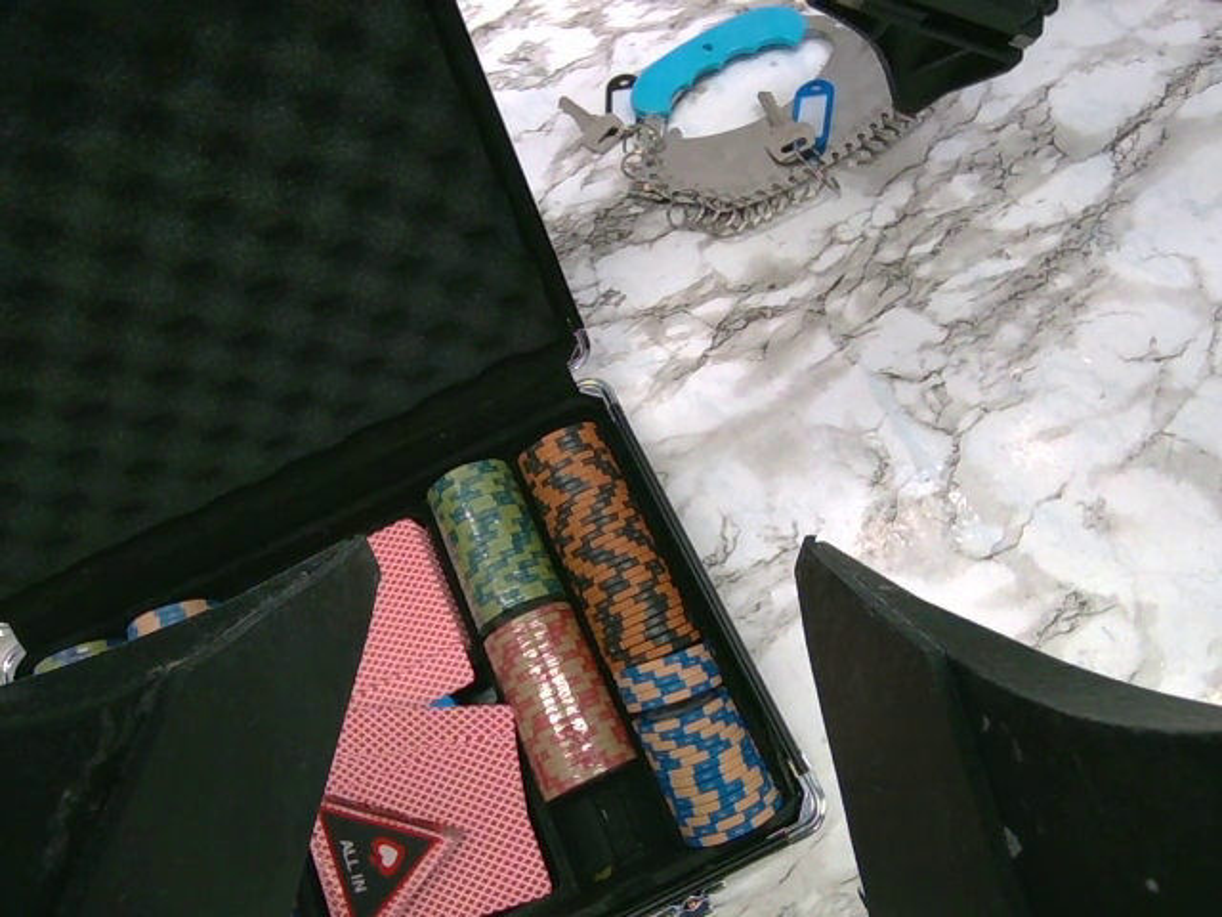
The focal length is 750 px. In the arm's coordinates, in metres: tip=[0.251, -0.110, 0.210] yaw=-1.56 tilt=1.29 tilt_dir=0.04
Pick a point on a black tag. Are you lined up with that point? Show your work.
Black tag: pixel (375, 851)
Where the gripper would land, going straight down: (650, 670)
Gap right in the image ~ -0.113 m
Gap up in the image ~ -0.064 m
Image right, in the arm's axes = (cos(yaw), sin(yaw)) = (cos(-1.56), sin(-1.56)) = (0.011, -1.000)
Image up, in the arm's axes = (-sin(yaw), cos(yaw)) = (1.000, 0.011)
Move = gap right * image right + gap up * image up = -0.113 * (0.011, -1.000) + (-0.064) * (1.000, 0.011) = (-0.065, 0.112) m
Target = tip + move = (0.251, -0.110) + (-0.065, 0.112) = (0.186, 0.002) m
Distance to move = sqrt((-0.065)**2 + 0.112**2) = 0.129 m
Lined up (within 0.02 m)? 0.129 >= 0.02, so no
